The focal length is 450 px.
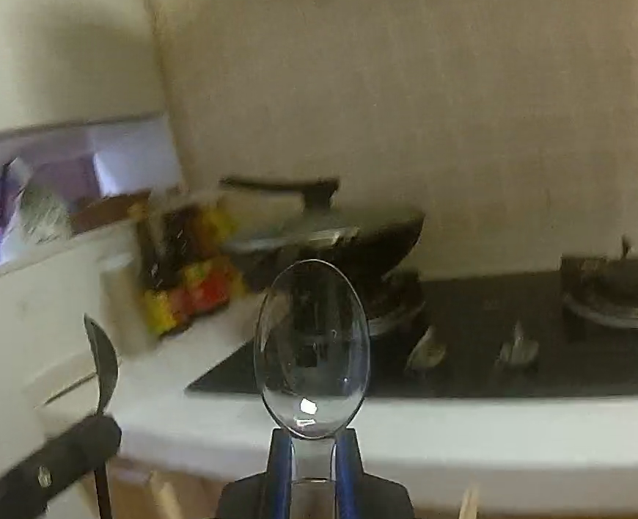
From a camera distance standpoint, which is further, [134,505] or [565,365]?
[134,505]

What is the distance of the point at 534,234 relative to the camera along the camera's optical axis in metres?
0.79

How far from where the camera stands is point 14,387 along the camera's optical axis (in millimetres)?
633

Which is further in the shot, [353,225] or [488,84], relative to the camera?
[488,84]

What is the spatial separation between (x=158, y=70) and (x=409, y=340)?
93.8cm

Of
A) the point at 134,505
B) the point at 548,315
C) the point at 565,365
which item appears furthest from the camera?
the point at 134,505

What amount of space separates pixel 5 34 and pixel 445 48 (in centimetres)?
86.5

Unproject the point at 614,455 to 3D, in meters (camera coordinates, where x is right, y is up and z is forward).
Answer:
(0.218, -0.132, 0.254)

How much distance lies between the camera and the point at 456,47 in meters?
0.77

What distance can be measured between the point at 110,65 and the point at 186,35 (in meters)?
0.21

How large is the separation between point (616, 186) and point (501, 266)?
282mm

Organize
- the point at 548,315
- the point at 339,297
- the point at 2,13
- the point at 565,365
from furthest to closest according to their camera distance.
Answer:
the point at 2,13 → the point at 548,315 → the point at 565,365 → the point at 339,297

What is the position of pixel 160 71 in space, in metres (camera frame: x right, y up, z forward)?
(-0.403, 0.503, 1.060)

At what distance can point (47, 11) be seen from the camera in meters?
0.76

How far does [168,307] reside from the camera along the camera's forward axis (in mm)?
852

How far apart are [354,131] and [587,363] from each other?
657 millimetres

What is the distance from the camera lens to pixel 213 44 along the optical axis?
98.4 centimetres

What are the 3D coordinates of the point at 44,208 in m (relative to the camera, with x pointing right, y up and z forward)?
(-0.611, 0.138, 0.881)

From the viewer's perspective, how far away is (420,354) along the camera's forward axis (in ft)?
1.50

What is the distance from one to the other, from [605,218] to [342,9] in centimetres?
64.9

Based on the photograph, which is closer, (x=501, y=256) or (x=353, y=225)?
(x=353, y=225)

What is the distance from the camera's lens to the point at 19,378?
2.121 ft

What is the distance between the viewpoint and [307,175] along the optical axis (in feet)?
3.19
